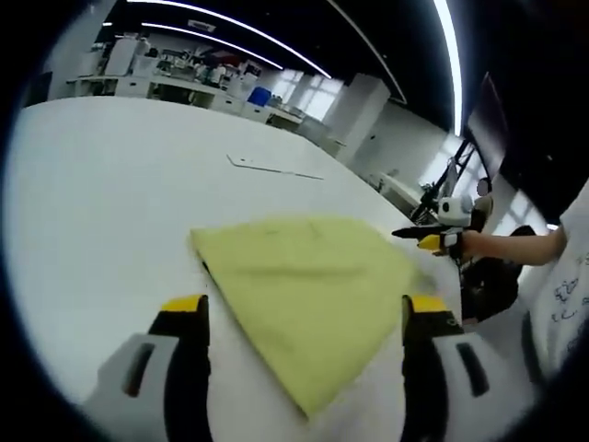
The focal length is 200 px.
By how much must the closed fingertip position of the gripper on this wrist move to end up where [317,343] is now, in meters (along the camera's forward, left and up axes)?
(0.030, -0.015, -0.068)

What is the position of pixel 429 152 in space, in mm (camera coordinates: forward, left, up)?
(4031, -3203, 1628)

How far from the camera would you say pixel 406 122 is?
432.8 cm

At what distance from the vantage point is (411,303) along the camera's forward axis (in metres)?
0.089

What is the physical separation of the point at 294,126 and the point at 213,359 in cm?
330.4

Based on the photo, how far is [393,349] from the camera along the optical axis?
18.1 cm

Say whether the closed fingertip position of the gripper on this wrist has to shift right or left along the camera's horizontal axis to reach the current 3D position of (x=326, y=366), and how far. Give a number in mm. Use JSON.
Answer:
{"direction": "right", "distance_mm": 23}

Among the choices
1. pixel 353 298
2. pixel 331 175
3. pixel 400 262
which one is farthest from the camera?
pixel 331 175

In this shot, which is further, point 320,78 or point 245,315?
point 320,78

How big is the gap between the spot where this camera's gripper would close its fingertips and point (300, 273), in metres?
0.100

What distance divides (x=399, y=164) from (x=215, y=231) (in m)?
5.225

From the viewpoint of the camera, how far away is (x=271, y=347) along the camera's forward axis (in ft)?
0.433

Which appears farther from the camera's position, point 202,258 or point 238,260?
point 238,260

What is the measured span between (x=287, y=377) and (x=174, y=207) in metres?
0.221

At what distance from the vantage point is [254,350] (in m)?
0.125

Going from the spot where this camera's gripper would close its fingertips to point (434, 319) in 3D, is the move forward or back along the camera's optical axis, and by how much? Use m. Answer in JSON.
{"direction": "back", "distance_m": 0.055}

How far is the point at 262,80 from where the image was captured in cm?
594.6

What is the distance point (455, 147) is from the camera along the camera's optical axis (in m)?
3.581

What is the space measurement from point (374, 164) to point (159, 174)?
5367mm

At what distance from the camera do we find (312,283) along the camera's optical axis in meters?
0.218

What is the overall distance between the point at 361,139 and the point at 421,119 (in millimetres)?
1905

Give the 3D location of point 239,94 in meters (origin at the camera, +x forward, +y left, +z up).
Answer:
(2.013, 0.810, 1.536)

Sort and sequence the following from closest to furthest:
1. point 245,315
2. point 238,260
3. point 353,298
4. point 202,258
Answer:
1. point 245,315
2. point 202,258
3. point 238,260
4. point 353,298

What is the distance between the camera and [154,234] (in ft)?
0.519

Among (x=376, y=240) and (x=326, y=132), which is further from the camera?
(x=326, y=132)

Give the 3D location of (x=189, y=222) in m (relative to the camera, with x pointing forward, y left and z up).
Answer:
(0.200, 0.134, -0.007)

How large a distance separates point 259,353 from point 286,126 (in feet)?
11.048
